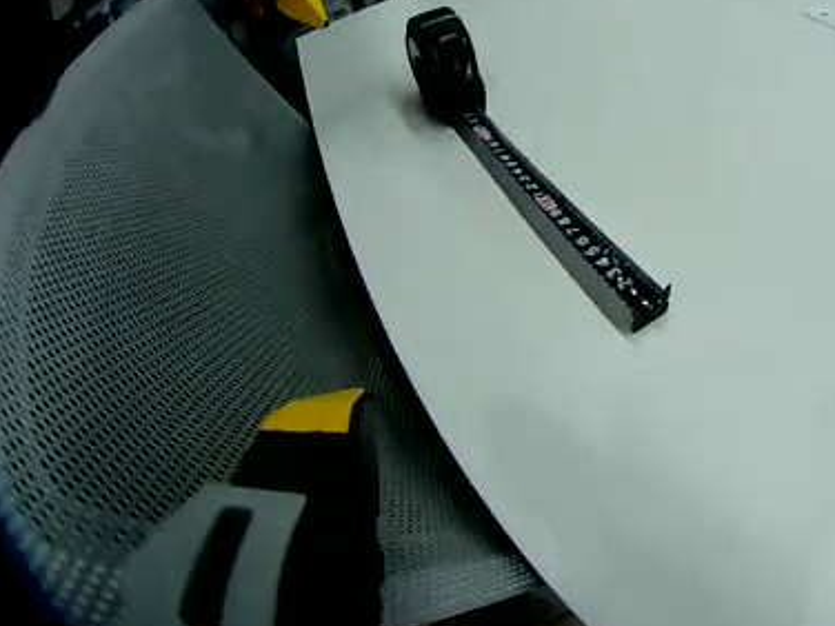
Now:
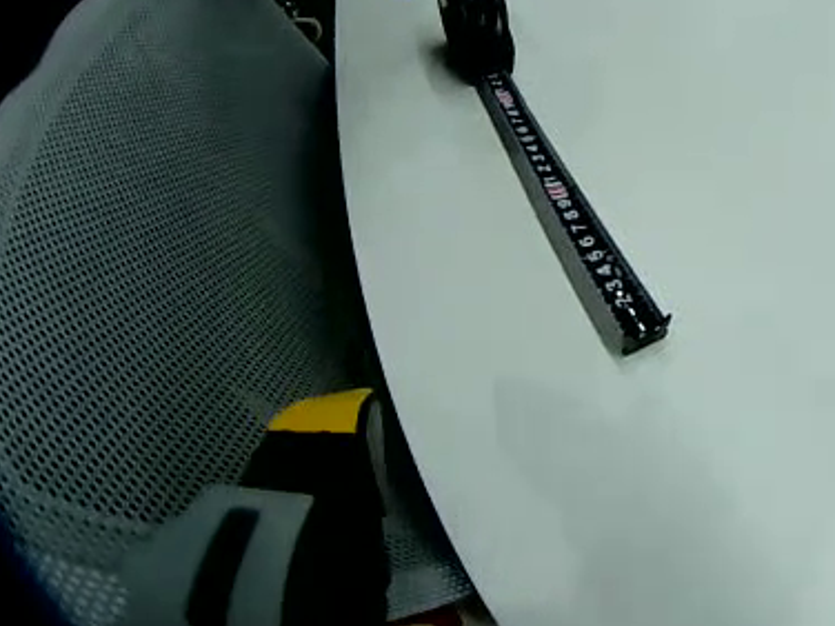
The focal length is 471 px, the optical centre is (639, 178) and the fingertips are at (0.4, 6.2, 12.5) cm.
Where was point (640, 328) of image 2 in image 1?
[644, 305]
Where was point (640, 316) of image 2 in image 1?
[642, 294]
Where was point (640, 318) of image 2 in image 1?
[643, 296]
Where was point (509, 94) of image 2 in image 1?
[486, 129]
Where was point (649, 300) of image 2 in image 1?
[648, 280]
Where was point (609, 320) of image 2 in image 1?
[615, 302]
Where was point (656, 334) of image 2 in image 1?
[659, 307]
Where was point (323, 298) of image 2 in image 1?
[336, 322]
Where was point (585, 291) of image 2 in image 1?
[587, 281]
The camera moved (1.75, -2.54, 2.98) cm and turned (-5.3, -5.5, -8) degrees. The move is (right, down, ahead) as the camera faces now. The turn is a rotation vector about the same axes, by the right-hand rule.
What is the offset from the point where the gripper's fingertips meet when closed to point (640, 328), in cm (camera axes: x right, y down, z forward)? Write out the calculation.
Same point in image 1: (644, 305)
Lens distortion: small
Corrected for the turn = (644, 305) rotated by (5.3, 5.5, 8) degrees = (674, 262)
Disparity in y = 262 - 328 = -66 px
Pixels from centre = 262 - 178 = 84 px
Depth = (focal length × move down - pixels from centre × move ahead) / disparity = (471 × (-2.54) - 84 × 2.98) / (-66) = (-1196.34 - 250.32) / (-66) = -1446.66 / (-66) = 21.9 cm
Right of the camera ≈ 0.0 cm
Down from the camera ≈ 7.3 cm
From the fingertips = (right, down, depth) - fingertips = (0.0, 7.3, 21.9) - (0.4, 6.2, 12.5) = (-0.4, 1.1, 9.4) cm
Between the fingers? no
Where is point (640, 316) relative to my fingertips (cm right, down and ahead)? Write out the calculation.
Same point in image 1: (642, 294)
Lens distortion: small
Corrected for the turn = (642, 294) rotated by (5.3, 5.5, 8) degrees = (674, 252)
Disparity in y = 252 - 316 = -64 px
Pixels from centre = 252 - 178 = 74 px
Depth = (focal length × move down - pixels from centre × move ahead) / disparity = (471 × (-2.54) - 74 × 2.98) / (-64) = (-1196.34 - 220.52) / (-64) = -1416.86 / (-64) = 22.1 cm
Right of the camera ≈ 0.0 cm
Down from the camera ≈ 6.7 cm
From the fingertips = (right, down, depth) - fingertips = (0.0, 6.7, 22.1) - (0.4, 6.2, 12.5) = (-0.4, 0.5, 9.6) cm
Between the fingers? no
